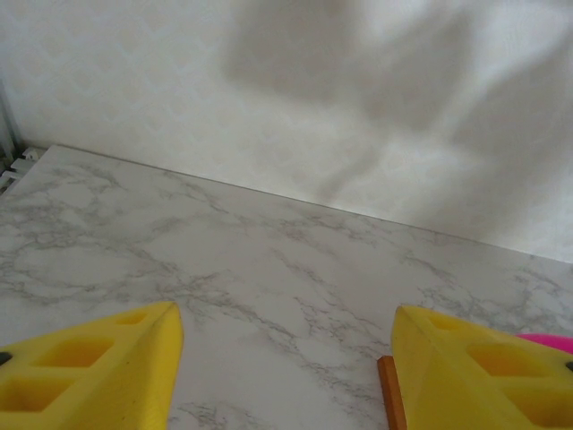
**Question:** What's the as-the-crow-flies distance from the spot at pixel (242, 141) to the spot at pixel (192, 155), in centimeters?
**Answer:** About 8.4 centimeters.

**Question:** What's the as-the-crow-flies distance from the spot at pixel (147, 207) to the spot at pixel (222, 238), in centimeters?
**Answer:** About 11.8 centimeters.

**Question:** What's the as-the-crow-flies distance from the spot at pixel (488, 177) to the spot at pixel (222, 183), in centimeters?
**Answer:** About 41.5 centimeters.

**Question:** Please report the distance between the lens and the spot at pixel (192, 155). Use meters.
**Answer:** Estimated at 0.540 meters.

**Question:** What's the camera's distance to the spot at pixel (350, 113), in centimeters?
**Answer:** Roughly 46.7 centimeters from the viewpoint.

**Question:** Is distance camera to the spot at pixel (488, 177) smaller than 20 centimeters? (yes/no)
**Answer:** No

